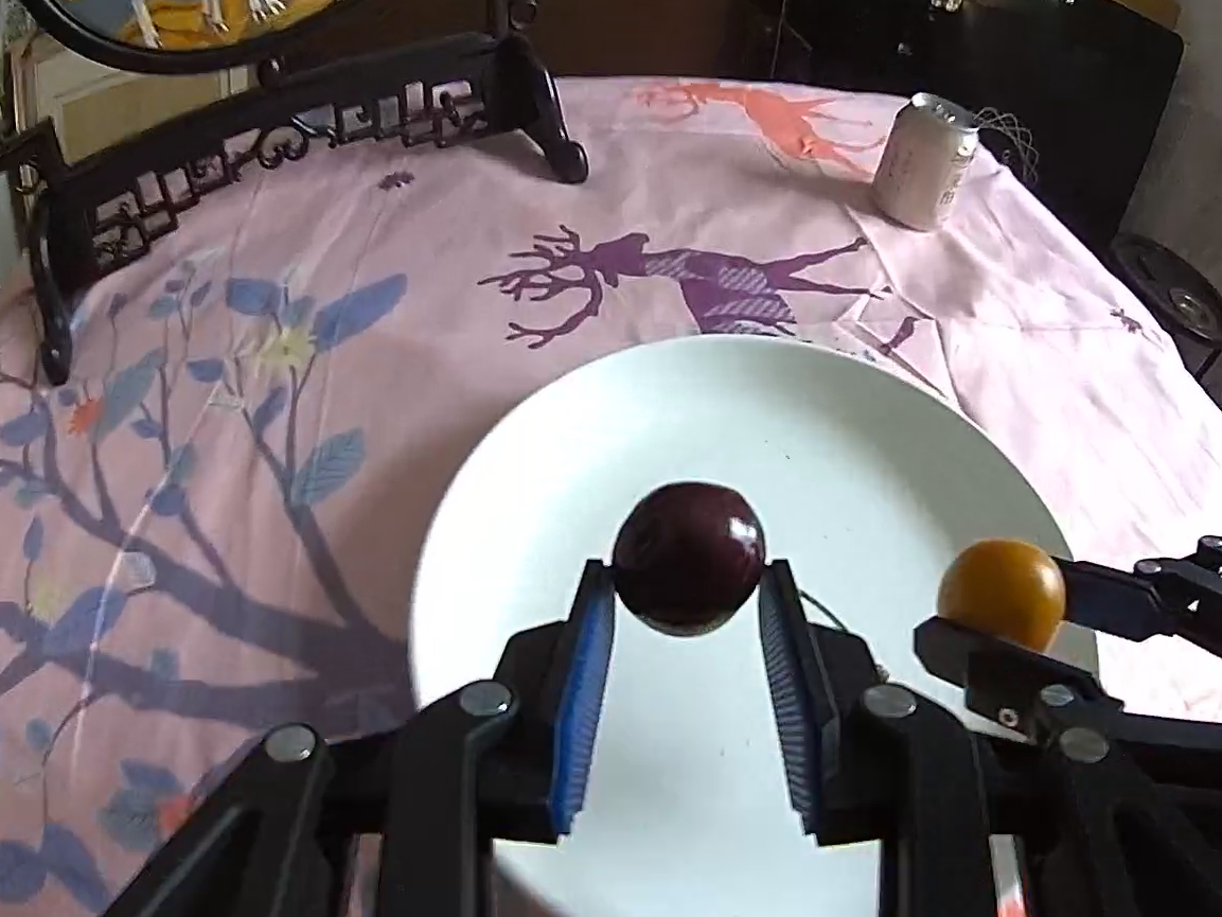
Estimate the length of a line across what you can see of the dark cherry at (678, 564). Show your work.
Physical size ≈ 3.0 cm
Endpoints: (632, 611), (744, 499)
Size in the image = √((744 - 632)² + (611 - 499)²) = 158 px
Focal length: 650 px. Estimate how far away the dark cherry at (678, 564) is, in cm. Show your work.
Depth = focal length × physical size / size in the image = 650 × 3.0 / 158 = 12.3 cm
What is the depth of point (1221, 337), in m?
1.010
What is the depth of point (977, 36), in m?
0.971
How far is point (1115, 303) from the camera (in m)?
0.414
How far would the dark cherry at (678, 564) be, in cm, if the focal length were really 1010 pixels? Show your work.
Depth = focal length × physical size / size in the image = 1010 × 3.0 / 158 = 19.2 cm
